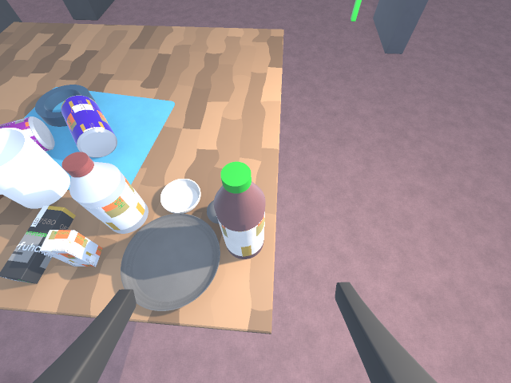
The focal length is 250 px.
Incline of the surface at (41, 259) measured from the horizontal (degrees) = 90
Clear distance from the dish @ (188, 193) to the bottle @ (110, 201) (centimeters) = 2.7
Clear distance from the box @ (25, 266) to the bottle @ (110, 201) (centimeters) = 5.7
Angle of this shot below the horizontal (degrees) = 58
